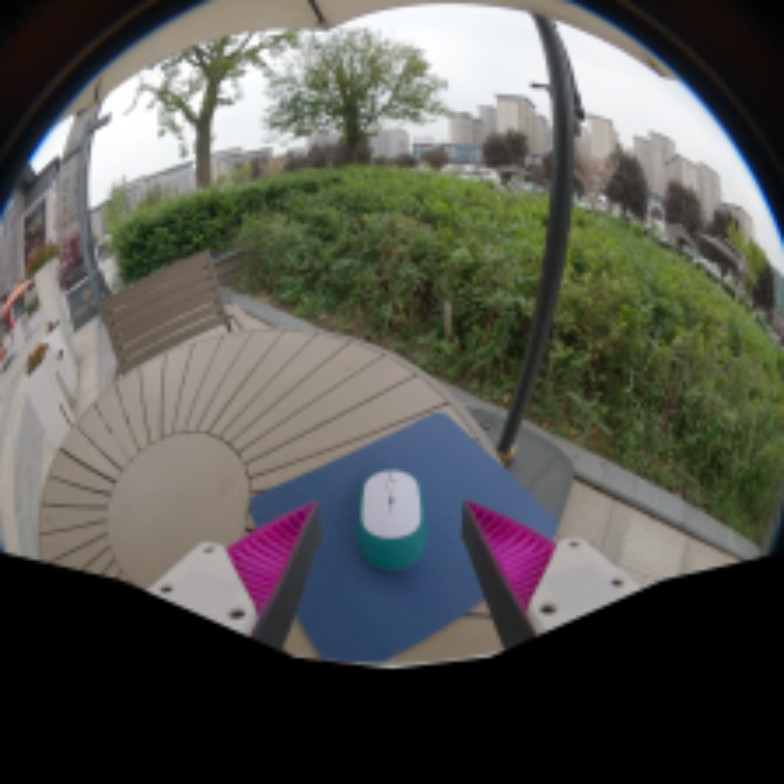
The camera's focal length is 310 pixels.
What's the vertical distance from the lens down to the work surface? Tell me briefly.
It's 27.4 cm up.
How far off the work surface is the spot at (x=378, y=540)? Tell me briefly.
It's 3.6 cm up.
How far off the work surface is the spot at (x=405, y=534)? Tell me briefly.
It's 3.9 cm up.
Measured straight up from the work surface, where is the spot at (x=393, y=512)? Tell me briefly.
Its height is 3.6 cm.
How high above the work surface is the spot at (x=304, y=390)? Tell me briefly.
Its height is 0.0 cm.
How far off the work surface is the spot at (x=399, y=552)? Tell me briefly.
Its height is 2.6 cm.
